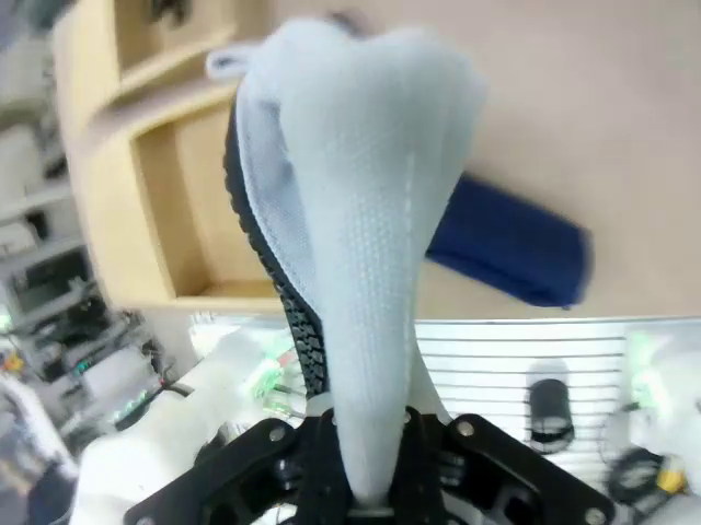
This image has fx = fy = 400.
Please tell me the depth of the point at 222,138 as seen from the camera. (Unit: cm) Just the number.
45.5
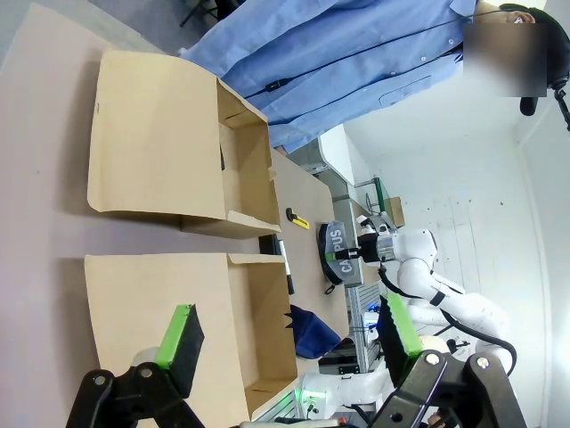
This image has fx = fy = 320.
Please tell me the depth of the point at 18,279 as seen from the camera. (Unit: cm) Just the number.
23.3
